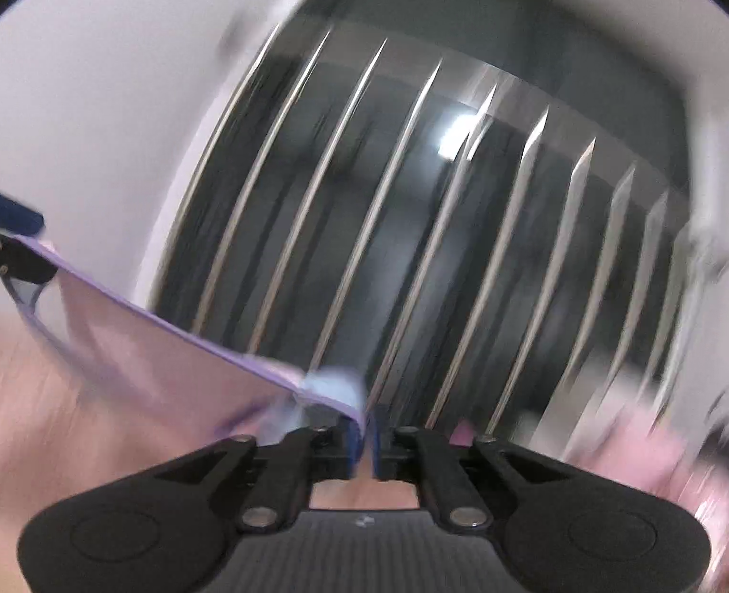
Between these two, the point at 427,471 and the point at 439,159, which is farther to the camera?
the point at 439,159

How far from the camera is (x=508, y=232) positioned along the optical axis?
2.320 feet

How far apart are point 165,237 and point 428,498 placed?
0.929m

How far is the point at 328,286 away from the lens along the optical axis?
0.739 meters

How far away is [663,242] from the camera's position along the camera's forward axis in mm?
693

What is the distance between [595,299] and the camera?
700 millimetres

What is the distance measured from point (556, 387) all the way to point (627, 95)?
975mm

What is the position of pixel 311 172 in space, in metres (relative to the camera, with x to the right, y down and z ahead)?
(-0.114, -0.270, 0.733)

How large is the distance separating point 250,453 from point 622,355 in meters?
0.918

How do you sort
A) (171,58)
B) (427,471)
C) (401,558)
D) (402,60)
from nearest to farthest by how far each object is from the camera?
(401,558)
(427,471)
(171,58)
(402,60)

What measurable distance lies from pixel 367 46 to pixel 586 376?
877 mm

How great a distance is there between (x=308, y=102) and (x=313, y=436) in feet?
2.646

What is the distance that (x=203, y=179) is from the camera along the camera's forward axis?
0.733 m

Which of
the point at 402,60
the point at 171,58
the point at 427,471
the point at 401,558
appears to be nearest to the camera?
the point at 401,558

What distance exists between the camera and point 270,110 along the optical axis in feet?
2.528

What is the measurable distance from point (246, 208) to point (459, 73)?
58.5 cm

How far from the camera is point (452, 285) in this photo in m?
0.750

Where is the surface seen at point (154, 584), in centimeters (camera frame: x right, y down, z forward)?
(-3.0, 3.9, 3.0)

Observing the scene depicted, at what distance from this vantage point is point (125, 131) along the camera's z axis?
0.540 meters

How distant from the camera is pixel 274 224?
737 millimetres

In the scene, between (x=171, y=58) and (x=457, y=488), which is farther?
(x=171, y=58)

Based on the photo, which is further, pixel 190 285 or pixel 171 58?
pixel 190 285

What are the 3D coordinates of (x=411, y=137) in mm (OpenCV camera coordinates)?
(102, -354, 727)
